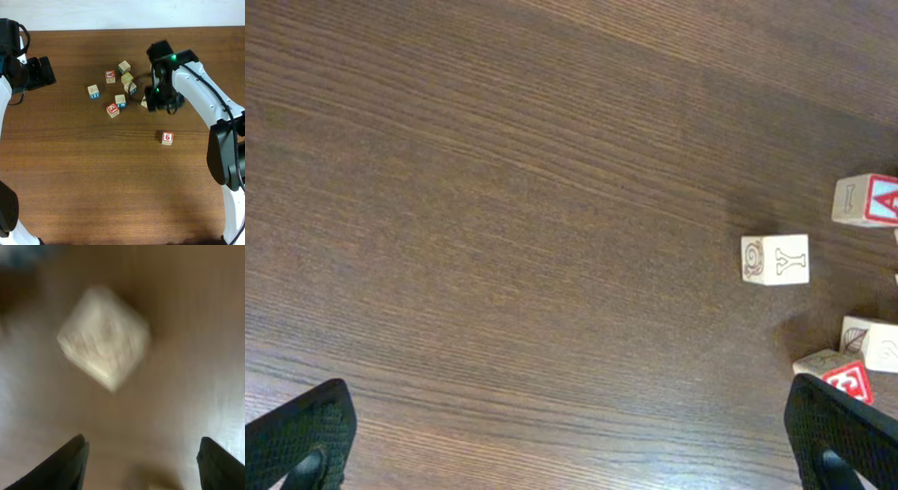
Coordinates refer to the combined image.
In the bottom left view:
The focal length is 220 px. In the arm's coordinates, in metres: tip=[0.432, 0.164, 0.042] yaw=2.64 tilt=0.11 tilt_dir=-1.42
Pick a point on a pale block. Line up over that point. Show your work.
Pale block: pixel (104, 338)
Going straight down, the gripper lands at: (147, 394)
Offset right in the picture ≈ -0.019 m
Offset up in the picture ≈ 0.043 m
Picture right, in the arm's axes = (cos(yaw), sin(yaw)) = (cos(2.64), sin(2.64)) = (-0.877, 0.481)
Picture up, in the arm's axes = (-sin(yaw), cos(yaw)) = (-0.481, -0.877)
Move = offset right · picture right + offset up · picture up = -0.019 · (-0.877, 0.481) + 0.043 · (-0.481, -0.877) = (-0.004, -0.047) m
Goal = tip + move = (0.432, 0.164) + (-0.004, -0.047) = (0.428, 0.117) m
Distance to move = √((-0.004)² + (-0.047)²) = 0.047 m
Lined up to begin with (within 0.02 m)? 0.047 ≥ 0.02, so no
